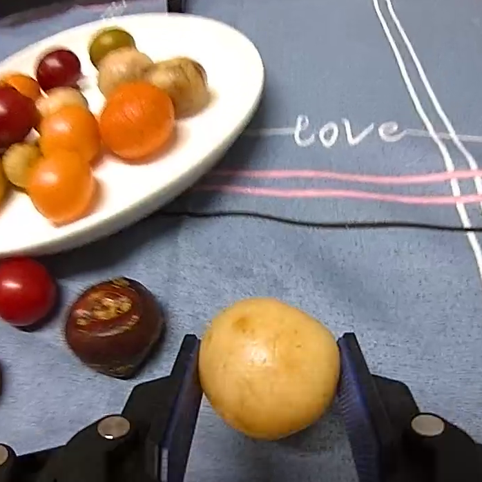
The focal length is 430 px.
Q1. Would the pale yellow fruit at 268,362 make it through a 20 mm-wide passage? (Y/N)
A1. N

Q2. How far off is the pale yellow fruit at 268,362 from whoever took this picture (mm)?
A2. approximately 101 mm

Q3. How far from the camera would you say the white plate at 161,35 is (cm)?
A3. approximately 31.1 cm

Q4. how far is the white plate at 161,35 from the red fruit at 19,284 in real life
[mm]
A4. approximately 239 mm

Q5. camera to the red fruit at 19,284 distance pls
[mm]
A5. approximately 163 mm

